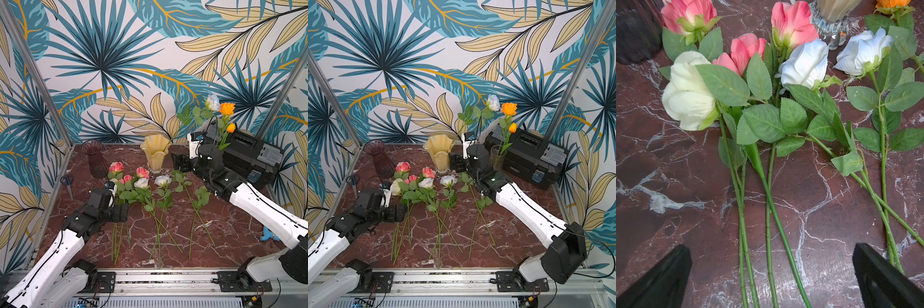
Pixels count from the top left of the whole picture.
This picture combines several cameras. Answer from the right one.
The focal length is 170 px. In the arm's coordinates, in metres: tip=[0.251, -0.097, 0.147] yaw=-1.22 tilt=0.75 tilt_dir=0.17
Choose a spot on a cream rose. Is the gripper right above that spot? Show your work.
Cream rose: pixel (688, 90)
Going straight down, the gripper lands at: (754, 223)
Gap right in the picture ≈ -0.080 m
Gap up in the picture ≈ 0.135 m
Picture right, in the arm's axes = (cos(yaw), sin(yaw)) = (cos(-1.22), sin(-1.22)) = (0.344, -0.939)
Picture up, in the arm's axes = (-sin(yaw), cos(yaw)) = (0.939, 0.344)
Move = gap right × picture right + gap up × picture up = -0.080 × (0.344, -0.939) + 0.135 × (0.939, 0.344) = (0.099, 0.122) m
Target = tip + move = (0.251, -0.097) + (0.099, 0.122) = (0.350, 0.025) m
Length of the move = √(0.099² + 0.122²) = 0.157 m
Lined up (within 0.02 m)? 0.157 ≥ 0.02, so no
